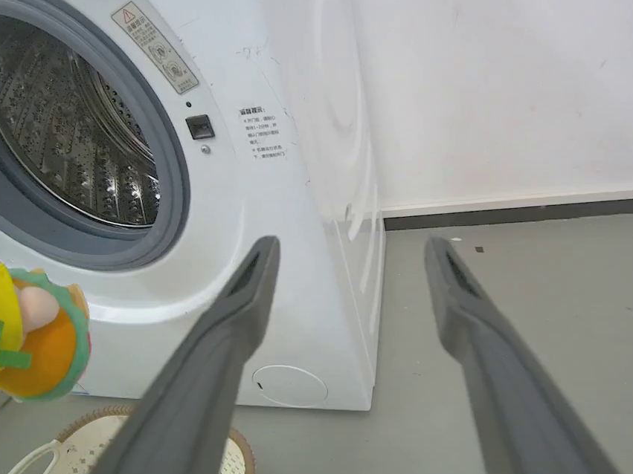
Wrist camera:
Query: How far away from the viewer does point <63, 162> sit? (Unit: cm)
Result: 71.3 cm
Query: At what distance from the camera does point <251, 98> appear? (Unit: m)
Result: 0.305 m
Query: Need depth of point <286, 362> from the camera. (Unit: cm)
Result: 51.7 cm
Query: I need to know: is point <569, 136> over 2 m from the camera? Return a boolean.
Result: false
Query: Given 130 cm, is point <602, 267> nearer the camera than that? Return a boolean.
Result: true
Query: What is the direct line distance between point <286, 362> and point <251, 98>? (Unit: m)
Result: 0.359 m
